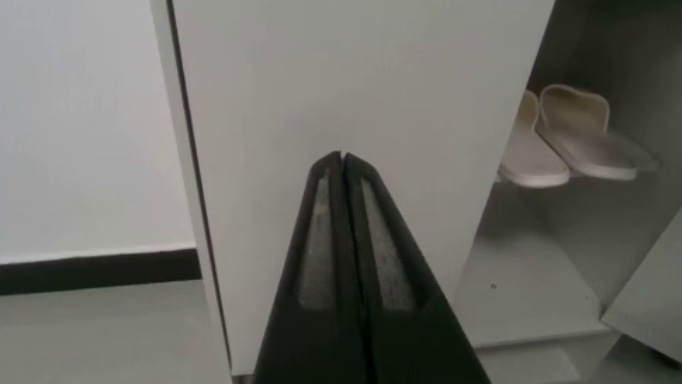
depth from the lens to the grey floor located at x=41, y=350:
65.2 cm
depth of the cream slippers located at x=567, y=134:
54.0 cm
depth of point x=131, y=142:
60.5 cm
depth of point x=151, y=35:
52.5 cm
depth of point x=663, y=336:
57.6 cm
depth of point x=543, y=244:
71.1 cm
